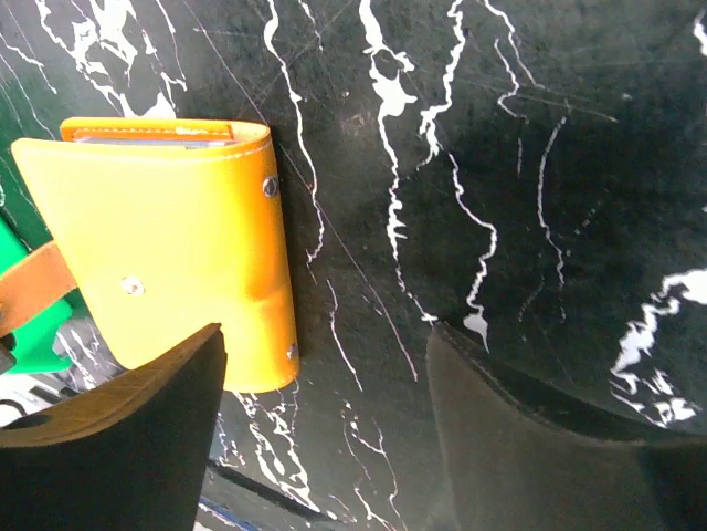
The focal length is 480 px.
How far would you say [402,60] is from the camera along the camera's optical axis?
0.11m

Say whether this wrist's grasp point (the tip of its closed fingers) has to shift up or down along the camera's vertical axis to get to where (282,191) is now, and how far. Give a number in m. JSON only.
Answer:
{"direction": "up", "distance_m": 0.044}

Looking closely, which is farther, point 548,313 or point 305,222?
point 305,222

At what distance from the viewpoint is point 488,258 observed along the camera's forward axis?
0.419 ft

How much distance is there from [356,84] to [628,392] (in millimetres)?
107

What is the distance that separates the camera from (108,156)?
0.13m

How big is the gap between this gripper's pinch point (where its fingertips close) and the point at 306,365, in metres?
0.06

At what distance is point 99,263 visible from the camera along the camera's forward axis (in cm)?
16.1

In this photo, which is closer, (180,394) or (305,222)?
(180,394)

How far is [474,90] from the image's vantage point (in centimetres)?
10.6

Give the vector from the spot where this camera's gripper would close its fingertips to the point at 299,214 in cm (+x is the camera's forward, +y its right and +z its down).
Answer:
(0.5, -0.8, -3.7)

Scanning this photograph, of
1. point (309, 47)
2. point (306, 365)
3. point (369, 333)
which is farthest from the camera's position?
point (306, 365)

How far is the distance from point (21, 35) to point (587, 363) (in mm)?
224

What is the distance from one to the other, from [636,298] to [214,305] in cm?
12.3

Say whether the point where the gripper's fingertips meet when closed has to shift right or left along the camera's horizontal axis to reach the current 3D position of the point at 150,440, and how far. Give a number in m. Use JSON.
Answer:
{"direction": "left", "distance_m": 0.028}

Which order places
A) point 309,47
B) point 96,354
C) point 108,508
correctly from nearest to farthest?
point 108,508, point 309,47, point 96,354

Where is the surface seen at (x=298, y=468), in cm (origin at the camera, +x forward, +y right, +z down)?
(26.9, -3.1, 11.5)

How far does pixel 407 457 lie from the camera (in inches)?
8.00

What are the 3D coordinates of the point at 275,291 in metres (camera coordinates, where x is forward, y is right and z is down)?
(0.164, -0.027, 0.009)

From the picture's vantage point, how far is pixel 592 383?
134 mm

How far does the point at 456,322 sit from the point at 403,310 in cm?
1.8

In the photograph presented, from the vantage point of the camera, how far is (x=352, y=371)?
0.19m

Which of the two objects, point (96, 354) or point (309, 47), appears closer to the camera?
point (309, 47)

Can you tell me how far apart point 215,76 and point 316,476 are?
0.21 m

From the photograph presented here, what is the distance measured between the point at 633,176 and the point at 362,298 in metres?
0.09

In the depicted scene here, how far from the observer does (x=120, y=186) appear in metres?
0.14

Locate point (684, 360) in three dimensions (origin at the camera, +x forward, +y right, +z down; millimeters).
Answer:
(117, 79, 23)
